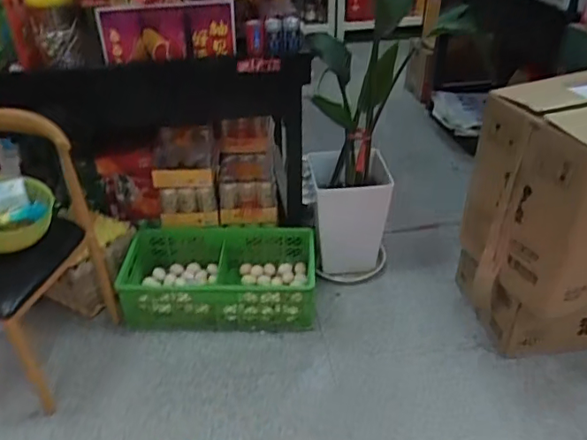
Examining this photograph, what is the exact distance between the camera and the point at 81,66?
142.6cm

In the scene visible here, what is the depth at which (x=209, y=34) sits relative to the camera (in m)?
1.403

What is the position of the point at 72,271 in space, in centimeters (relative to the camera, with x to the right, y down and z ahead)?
(-70.0, 16.4, 167.9)

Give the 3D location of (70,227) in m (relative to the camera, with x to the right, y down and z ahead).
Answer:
(-0.615, 0.021, 1.456)

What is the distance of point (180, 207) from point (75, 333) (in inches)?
21.11

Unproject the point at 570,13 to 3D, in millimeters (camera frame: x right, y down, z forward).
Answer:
(667, -498, 1341)

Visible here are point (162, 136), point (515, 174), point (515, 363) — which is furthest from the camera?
point (162, 136)

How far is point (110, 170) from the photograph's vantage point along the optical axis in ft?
5.779

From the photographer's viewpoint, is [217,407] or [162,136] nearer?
[217,407]

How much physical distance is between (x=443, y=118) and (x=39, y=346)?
6.195ft

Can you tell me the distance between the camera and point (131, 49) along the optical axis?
4.521 ft

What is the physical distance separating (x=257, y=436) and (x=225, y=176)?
86.6 centimetres

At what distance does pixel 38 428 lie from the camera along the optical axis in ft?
4.714

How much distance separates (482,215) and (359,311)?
1.773ft

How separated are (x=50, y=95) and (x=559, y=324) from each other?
62.99 inches

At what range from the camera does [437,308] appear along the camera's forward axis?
1.836 meters

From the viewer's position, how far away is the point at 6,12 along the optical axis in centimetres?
128.0

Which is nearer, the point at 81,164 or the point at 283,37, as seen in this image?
the point at 283,37

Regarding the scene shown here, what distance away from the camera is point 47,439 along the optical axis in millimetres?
1421

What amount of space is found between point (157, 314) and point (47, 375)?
14.63 inches

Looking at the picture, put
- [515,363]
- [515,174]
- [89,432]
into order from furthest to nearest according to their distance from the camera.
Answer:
[515,363] → [89,432] → [515,174]

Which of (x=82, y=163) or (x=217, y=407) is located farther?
(x=82, y=163)

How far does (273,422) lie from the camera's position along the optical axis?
4.892ft
